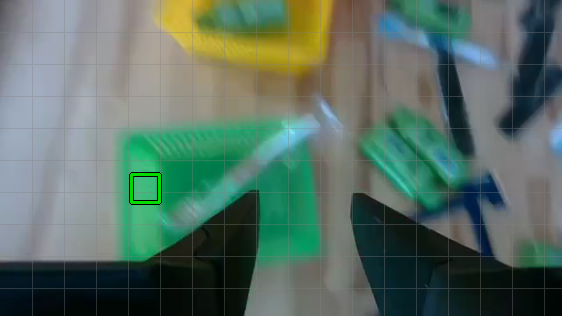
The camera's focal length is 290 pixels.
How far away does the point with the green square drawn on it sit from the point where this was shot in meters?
about 0.226 m
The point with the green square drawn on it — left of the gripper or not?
yes
